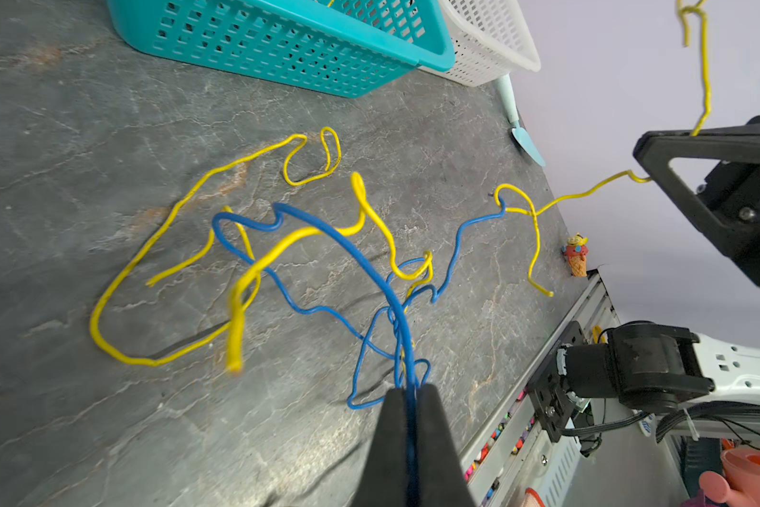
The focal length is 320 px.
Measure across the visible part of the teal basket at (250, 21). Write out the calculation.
Actual size ~ 24.2 cm
Opposite edges: (112, 19), (443, 19)
Apparent size = 443 - 112 = 331 px
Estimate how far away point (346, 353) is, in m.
0.247
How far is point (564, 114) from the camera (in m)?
0.680
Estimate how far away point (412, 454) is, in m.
0.069
